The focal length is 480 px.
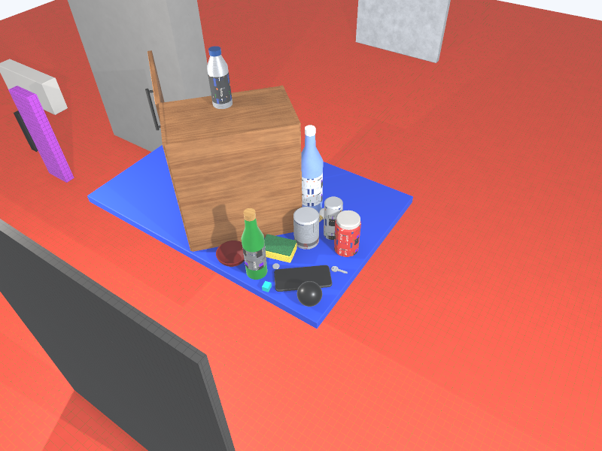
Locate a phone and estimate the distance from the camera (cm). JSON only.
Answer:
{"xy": [300, 276], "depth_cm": 133.4}

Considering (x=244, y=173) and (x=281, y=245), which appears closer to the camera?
(x=244, y=173)

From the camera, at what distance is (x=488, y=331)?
2.108 metres

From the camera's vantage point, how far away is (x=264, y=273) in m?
1.339

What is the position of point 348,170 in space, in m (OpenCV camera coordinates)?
(0.292, -0.337, 2.925)

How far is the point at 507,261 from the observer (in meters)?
2.391

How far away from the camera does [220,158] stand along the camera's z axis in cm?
121.4

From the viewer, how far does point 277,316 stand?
7.158 ft

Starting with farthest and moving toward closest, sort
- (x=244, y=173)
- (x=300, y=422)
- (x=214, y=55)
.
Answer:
(x=300, y=422), (x=244, y=173), (x=214, y=55)

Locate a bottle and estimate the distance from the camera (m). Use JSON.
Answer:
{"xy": [219, 79], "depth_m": 1.201}

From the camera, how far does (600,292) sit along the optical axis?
2.248 m

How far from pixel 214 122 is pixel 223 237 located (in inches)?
13.87

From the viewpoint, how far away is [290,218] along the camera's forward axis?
4.673ft

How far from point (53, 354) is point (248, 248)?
91.9 cm

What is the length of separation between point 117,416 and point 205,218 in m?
0.858

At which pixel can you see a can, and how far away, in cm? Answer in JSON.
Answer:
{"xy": [331, 216], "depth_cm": 136.8}

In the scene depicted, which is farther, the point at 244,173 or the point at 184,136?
the point at 244,173

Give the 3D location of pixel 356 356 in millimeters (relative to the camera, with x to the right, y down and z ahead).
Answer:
(234, 556, 2030)

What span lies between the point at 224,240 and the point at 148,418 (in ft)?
1.763

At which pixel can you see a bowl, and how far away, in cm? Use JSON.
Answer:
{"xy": [230, 253], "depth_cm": 140.4}

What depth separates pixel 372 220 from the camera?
4.915 feet
